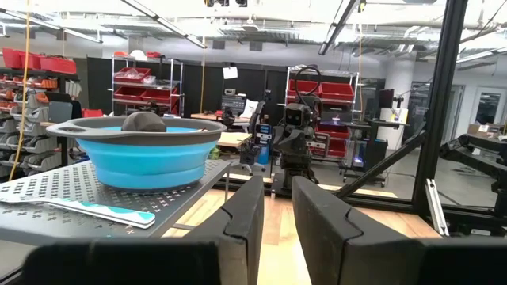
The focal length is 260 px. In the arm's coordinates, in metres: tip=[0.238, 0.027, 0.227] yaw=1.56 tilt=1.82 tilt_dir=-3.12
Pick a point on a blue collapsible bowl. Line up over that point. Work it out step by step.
Blue collapsible bowl: pixel (145, 161)
Spot straight below the gripper: below the image
Gap right in the image ≈ -0.130 m
Gap up in the image ≈ 0.168 m
Image right, in the arm's axes = (cos(yaw), sin(yaw)) = (cos(1.56), sin(1.56)) = (0.011, 1.000)
Image up, in the arm's axes = (-sin(yaw), cos(yaw)) = (-1.000, 0.011)
Move = gap right × image right + gap up × image up = -0.130 × (0.011, 1.000) + 0.168 × (-1.000, 0.011) = (-0.169, -0.128) m
New position = tip + move = (0.238, 0.027) + (-0.169, -0.128) = (0.069, -0.101) m
Length of the move = √((-0.169)² + (-0.128)²) = 0.212 m
Already lined up (within 0.02 m)? 0.212 ≥ 0.02, so no
